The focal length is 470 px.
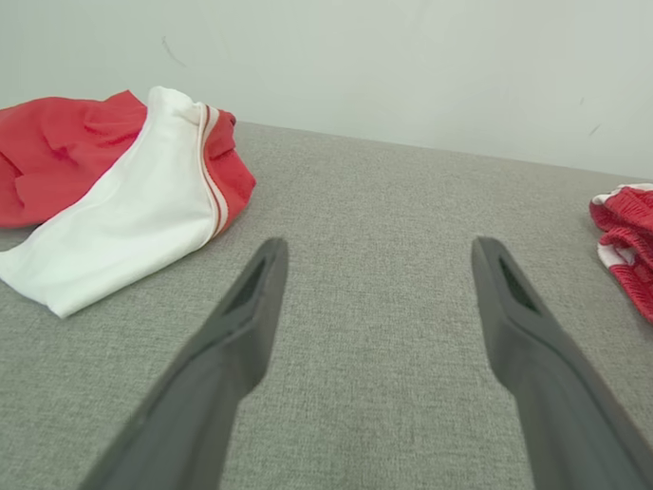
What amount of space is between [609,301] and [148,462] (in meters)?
0.260

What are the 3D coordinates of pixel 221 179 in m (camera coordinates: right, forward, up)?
(-0.060, 0.273, 0.038)

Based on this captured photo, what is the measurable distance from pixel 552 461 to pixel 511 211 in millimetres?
288

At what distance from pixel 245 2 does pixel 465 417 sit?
516 millimetres

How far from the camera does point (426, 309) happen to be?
0.775ft

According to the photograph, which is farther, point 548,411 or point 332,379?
point 332,379

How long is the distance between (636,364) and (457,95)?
430 mm

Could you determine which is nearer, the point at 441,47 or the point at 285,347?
the point at 285,347

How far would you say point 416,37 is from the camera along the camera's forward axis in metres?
0.533

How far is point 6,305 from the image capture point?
9.10 inches

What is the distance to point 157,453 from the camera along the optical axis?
0.065 metres

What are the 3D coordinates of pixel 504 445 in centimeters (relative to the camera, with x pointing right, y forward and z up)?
(7.1, 18.4, -8.0)

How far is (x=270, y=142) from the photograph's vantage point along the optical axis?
0.398 meters

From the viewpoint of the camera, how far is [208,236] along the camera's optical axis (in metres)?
0.256

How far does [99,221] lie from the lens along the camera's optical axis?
24.8 cm

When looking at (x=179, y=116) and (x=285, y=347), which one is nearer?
(x=285, y=347)

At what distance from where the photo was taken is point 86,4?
551mm

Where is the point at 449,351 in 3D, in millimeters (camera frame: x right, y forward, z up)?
(57, 216, -50)

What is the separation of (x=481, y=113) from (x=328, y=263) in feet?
1.365

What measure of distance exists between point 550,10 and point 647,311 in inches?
16.66

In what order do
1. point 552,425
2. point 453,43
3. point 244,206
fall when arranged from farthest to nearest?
1. point 453,43
2. point 244,206
3. point 552,425

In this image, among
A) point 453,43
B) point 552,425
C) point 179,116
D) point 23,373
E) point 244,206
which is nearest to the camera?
point 552,425

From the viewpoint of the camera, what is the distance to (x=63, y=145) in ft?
1.018
